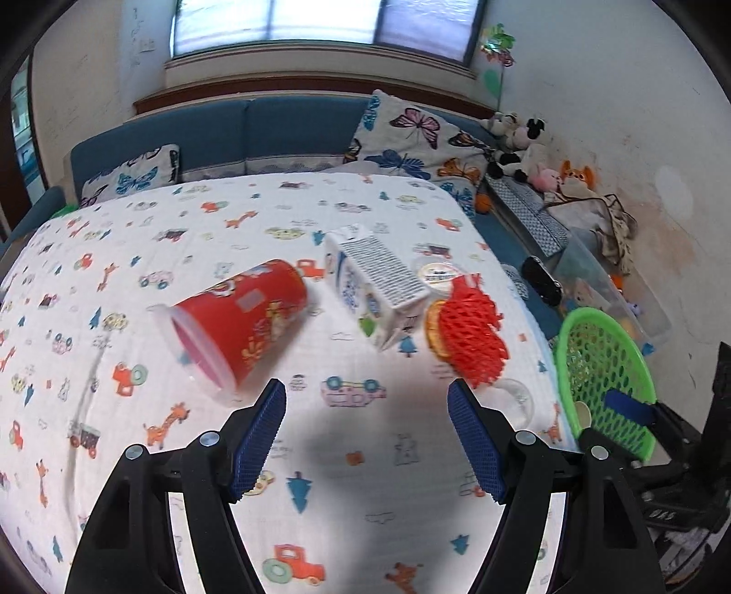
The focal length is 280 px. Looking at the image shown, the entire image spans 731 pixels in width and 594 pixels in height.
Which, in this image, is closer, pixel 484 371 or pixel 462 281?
pixel 484 371

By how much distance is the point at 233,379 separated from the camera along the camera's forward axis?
0.556 feet

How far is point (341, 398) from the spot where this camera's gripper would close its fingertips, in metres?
0.102

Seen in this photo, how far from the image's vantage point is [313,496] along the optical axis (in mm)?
170

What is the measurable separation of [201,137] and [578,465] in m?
1.361

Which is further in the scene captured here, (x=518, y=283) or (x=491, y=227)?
(x=491, y=227)

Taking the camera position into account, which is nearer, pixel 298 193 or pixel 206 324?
pixel 206 324

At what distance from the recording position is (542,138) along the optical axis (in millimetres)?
872

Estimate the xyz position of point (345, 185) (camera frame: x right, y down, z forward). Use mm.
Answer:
(-33, -217, 452)

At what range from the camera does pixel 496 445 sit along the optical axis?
7.0 cm

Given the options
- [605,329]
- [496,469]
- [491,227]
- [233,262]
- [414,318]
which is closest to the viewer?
[496,469]

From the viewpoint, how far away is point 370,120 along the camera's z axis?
3.034 feet

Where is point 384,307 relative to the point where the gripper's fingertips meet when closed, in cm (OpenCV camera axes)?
(1.5, -3.7, 8.4)

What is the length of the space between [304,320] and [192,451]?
206 millimetres

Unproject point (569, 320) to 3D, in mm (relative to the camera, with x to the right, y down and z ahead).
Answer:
(277, 13, 308)

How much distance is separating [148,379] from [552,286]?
0.984m

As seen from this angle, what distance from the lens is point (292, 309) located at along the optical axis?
0.744 feet

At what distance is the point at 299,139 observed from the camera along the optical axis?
0.984 meters

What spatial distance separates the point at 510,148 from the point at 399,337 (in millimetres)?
1274

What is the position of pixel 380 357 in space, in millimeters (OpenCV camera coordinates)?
(14, 43, 254)

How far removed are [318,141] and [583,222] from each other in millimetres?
1073

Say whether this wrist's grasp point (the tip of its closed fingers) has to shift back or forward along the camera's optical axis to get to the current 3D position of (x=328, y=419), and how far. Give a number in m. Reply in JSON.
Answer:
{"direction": "forward", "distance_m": 0.080}

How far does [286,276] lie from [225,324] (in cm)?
7.3

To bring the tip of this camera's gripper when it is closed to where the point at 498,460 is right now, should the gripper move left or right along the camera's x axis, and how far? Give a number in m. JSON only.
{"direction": "right", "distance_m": 0.038}

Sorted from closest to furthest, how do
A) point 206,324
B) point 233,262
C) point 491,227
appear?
point 206,324, point 233,262, point 491,227

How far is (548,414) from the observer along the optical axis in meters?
0.232

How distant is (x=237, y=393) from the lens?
209mm
